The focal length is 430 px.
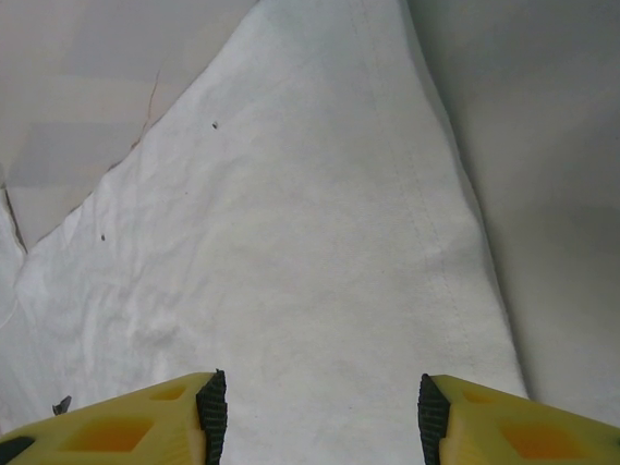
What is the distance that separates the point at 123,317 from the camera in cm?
27.1

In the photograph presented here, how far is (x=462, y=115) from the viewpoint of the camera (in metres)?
0.114

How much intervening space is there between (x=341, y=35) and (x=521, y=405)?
0.370 ft

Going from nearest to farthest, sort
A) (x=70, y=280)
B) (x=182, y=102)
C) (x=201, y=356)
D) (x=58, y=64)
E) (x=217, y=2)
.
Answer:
(x=217, y=2) → (x=182, y=102) → (x=201, y=356) → (x=58, y=64) → (x=70, y=280)

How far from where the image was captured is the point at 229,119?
174mm

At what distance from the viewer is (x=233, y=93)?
0.170 meters

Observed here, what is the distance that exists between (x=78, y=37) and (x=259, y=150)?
15.9 centimetres

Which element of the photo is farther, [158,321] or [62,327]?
[62,327]

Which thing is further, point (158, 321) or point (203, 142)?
point (158, 321)

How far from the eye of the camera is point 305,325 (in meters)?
0.167

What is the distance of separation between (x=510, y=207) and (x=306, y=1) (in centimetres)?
9.2

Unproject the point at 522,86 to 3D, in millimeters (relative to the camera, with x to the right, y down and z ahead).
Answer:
(52, -36, 103)

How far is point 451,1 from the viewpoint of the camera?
11.1 cm

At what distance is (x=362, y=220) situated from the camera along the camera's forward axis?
14.1 cm

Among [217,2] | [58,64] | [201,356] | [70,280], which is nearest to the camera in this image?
[217,2]

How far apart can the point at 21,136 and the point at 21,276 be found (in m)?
0.127

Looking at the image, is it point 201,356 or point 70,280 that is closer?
point 201,356

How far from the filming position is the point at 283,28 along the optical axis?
0.484ft

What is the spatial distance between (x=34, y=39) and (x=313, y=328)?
0.903 ft

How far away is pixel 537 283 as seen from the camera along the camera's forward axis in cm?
10.9

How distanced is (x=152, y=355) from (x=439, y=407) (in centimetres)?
21.7

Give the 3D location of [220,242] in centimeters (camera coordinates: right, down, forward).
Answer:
(-4.0, 0.4, 19.2)

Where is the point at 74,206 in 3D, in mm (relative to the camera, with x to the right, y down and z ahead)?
(-161, -18, 295)
